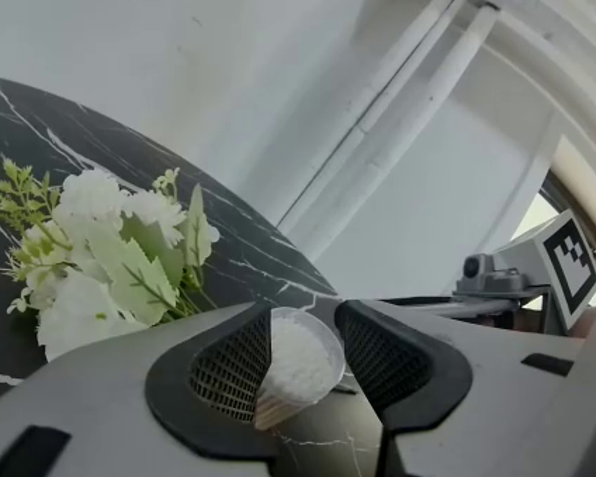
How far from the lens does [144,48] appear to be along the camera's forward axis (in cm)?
27.3

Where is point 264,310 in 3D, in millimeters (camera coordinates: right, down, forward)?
(-17, 37, 108)

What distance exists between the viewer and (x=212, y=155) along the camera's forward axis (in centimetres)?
68.5

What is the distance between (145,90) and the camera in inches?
13.71

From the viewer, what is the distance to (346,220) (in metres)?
0.69

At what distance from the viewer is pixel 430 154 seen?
726mm

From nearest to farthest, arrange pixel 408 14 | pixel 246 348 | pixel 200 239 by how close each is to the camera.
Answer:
pixel 246 348, pixel 200 239, pixel 408 14

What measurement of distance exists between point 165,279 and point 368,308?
12.0cm

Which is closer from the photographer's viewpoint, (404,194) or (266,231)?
(266,231)

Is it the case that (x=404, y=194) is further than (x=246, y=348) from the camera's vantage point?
Yes

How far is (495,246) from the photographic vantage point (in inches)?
27.87

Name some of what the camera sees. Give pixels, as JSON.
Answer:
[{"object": "lid", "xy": [302, 362]}]

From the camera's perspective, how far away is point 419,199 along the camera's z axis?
769 mm

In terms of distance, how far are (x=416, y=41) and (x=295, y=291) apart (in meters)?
0.91

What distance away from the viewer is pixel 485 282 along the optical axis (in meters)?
0.13

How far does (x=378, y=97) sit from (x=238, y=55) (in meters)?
0.47

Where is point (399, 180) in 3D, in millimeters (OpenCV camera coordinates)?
(408, -221, 775)

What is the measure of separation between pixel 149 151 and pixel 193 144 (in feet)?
0.85
